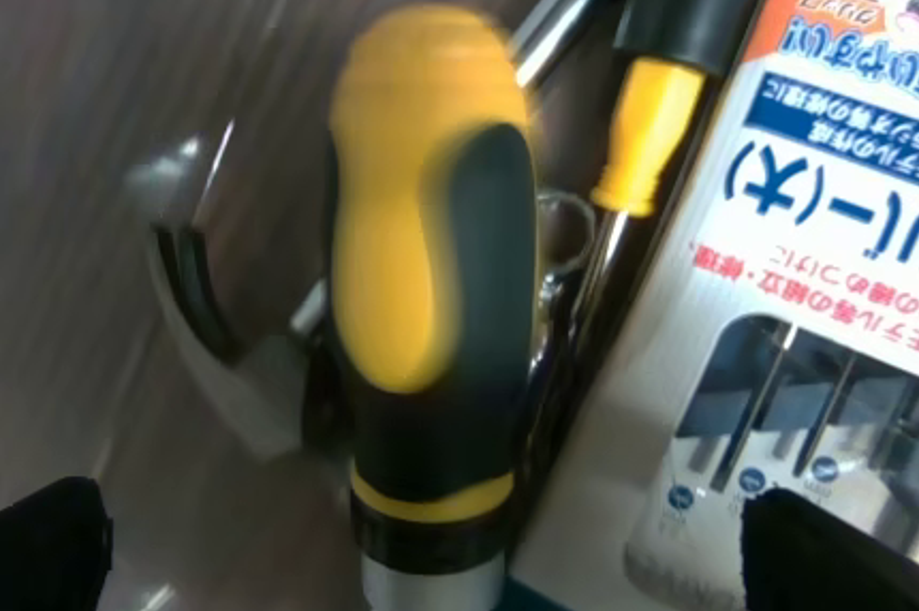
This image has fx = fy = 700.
Using the camera on the wrist, should the hand be nudged up or down to point right at the yellow-and-black handle seen at (x=434, y=186)? up
